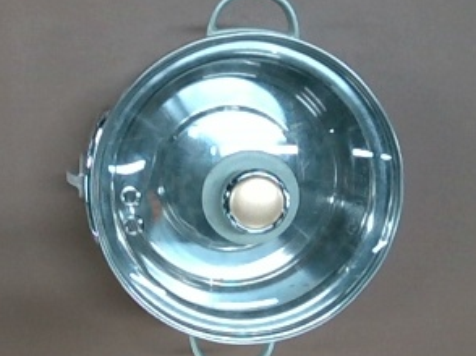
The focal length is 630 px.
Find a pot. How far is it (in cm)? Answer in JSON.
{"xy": [251, 191], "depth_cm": 42.6}
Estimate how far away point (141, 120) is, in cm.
51.6
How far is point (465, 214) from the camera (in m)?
0.614
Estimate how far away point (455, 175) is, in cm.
60.9
